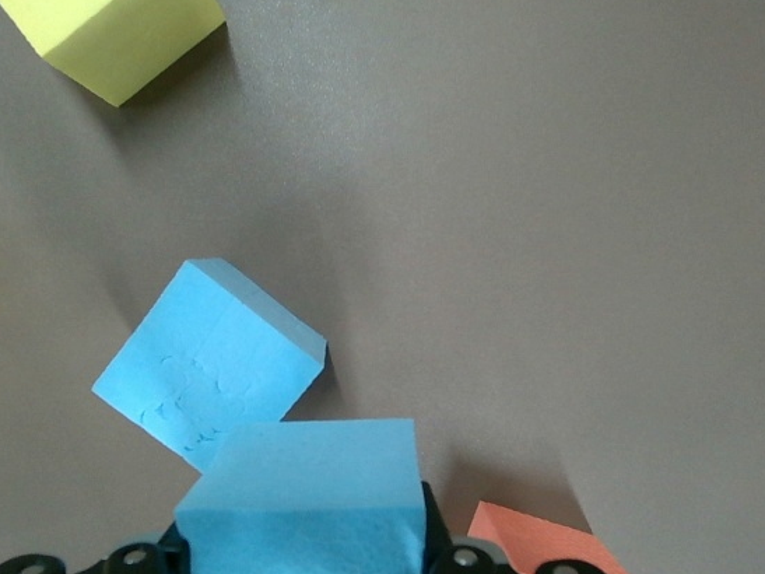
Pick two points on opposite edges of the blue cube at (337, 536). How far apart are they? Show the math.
Actual size: about 5.6 cm
Edge pixels: (182, 536), (425, 536)
Size in pixels = 425 - 182 = 243 px
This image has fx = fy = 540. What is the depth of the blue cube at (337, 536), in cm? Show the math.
Depth = focal length * actual size / size in pixels = 540 * 5.6 / 243 = 12.4 cm
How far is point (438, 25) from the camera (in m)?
0.235
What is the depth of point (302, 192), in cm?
24.4
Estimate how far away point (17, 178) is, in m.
0.242
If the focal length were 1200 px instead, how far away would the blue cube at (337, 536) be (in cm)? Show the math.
Depth = focal length * actual size / size in pixels = 1200 * 5.6 / 243 = 27.7 cm
